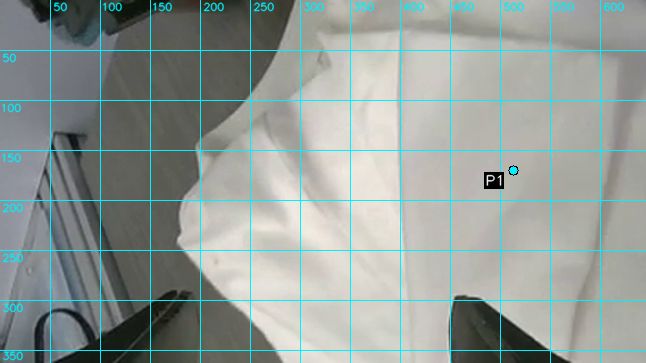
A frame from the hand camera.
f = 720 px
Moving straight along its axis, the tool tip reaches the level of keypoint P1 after 7.3 centimeters.
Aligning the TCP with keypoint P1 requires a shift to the right.
